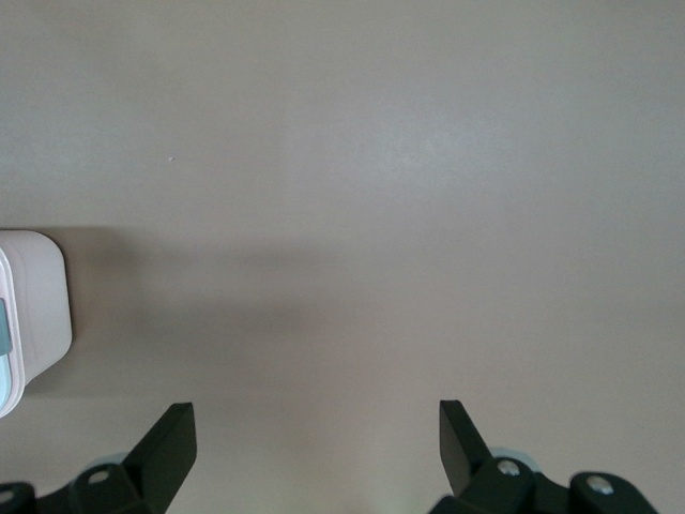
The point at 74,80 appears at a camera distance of 55cm.
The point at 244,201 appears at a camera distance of 57cm.
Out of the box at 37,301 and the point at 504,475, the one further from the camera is the box at 37,301.
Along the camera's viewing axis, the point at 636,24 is 53cm out.
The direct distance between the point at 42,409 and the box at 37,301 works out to 23cm.
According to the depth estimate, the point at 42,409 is 63cm from the camera.
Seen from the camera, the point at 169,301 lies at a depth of 60cm.
